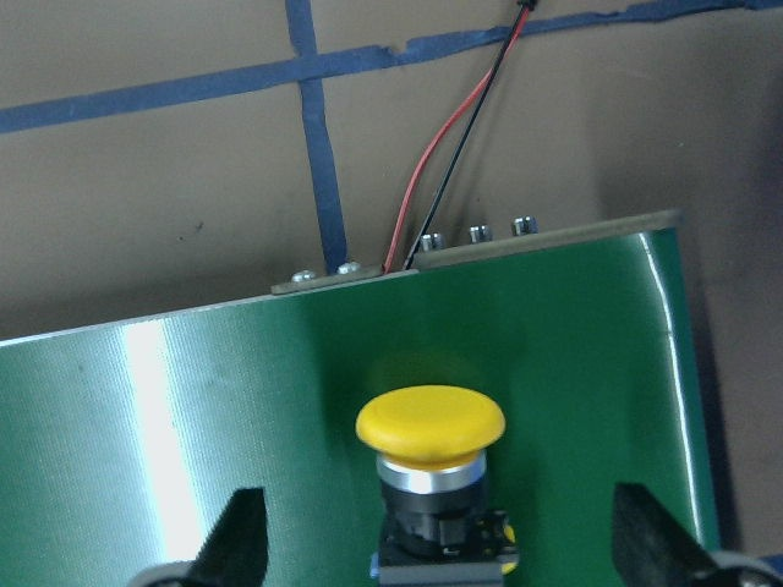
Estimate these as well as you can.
How far does the yellow-capped push-button at (425, 427) extend at its longest?
around 4.2cm
depth of the yellow-capped push-button at (425, 427)
around 15.6cm
